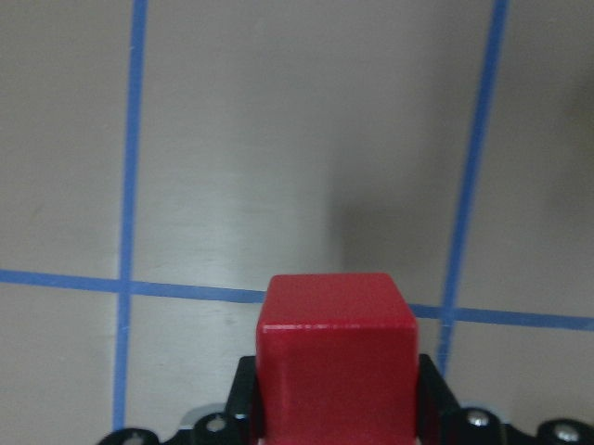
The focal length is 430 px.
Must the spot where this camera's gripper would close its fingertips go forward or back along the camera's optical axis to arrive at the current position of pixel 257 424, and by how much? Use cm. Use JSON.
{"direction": "back", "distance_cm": 2.0}

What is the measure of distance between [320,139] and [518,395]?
0.773ft

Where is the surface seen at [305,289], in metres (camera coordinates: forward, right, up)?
(0.159, 0.002, -0.024)

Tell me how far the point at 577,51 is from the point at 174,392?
372 millimetres

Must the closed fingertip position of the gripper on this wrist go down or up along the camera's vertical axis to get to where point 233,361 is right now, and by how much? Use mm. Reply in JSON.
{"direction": "down", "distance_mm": 45}

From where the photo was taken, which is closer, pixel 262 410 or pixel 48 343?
pixel 262 410

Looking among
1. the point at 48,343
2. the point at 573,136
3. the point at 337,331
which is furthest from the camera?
the point at 48,343

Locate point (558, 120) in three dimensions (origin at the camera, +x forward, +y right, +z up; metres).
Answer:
(0.288, 0.174, 0.070)

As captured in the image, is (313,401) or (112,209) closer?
(313,401)

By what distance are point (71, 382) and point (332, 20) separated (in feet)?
1.077

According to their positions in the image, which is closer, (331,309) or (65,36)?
(331,309)

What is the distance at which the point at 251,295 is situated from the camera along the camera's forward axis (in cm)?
31.5

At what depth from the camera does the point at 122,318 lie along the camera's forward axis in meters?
0.322

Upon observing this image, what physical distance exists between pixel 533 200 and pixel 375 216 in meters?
0.108

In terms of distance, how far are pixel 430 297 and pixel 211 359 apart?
0.168 m

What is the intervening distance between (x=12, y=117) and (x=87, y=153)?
0.197 feet

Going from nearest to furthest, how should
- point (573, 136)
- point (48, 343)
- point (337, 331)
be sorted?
point (337, 331) < point (573, 136) < point (48, 343)

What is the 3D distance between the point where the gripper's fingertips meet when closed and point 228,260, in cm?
16.8

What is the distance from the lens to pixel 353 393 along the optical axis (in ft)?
0.443

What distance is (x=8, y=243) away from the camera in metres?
0.319

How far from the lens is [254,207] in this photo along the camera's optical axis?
0.306 m

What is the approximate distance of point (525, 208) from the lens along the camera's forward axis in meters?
0.297

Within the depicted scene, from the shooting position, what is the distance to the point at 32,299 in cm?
32.4

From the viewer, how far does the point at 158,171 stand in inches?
12.07

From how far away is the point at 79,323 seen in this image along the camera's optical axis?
1.064 ft

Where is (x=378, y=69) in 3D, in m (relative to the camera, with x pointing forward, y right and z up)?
(0.290, 0.053, 0.104)

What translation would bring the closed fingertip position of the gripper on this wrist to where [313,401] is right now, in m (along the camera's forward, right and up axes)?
(-0.025, -0.008, 0.002)
